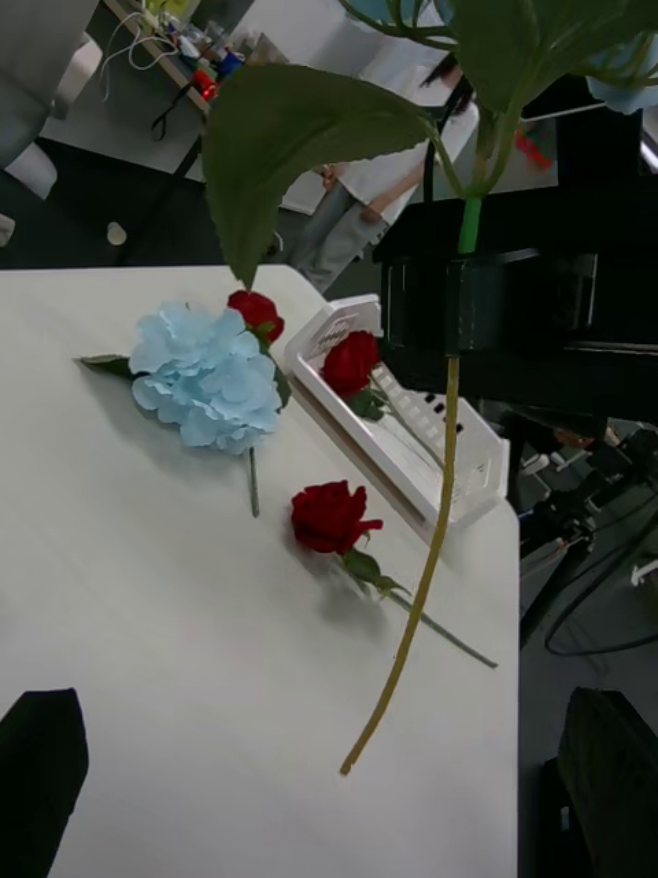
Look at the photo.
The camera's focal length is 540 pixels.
- narrower than 9 centimeters, the blue flower near <215, 382>?
- no
- which is deeper the flower stem near <252, 453> or the blue flower near <215, 382>
- the flower stem
- Not the pixel distance, the real one: how far is the blue flower near <215, 382> from the red rose near <332, 516>?
- approximately 17.9 centimeters
